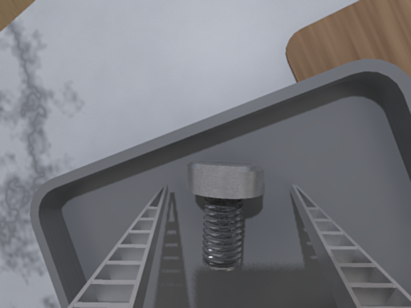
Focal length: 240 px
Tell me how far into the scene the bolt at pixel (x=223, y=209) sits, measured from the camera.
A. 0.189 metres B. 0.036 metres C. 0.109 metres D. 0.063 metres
C. 0.109 metres
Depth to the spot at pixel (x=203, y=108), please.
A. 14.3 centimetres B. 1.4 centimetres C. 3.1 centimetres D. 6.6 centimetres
A. 14.3 centimetres
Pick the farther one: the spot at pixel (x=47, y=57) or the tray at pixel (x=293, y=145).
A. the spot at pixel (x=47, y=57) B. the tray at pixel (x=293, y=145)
A. the spot at pixel (x=47, y=57)
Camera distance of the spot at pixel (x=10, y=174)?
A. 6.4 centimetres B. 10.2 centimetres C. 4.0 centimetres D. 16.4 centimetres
D. 16.4 centimetres
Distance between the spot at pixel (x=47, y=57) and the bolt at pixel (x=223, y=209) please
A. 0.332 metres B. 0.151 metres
B. 0.151 metres
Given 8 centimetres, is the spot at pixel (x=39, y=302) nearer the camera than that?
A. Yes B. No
B. No
